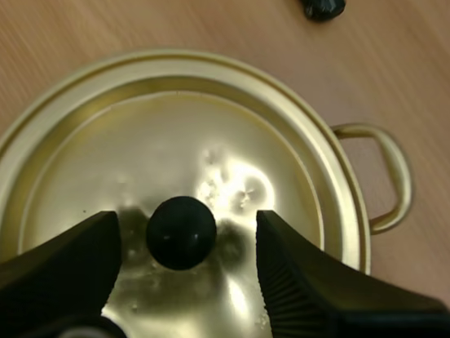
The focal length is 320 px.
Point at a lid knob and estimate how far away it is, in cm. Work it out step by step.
Location: (181, 233)
Edges: (160, 264), (201, 202)
Apparent size = √((201 - 160)² + (264 - 202)²) = 74 px
Physical size ≈ 2.7 cm
Depth = focal length × physical size / apparent size = 320 × 2.7 / 74 = 11.7 cm
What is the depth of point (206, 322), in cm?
13.2
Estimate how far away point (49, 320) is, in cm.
7.8
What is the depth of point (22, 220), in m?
0.13
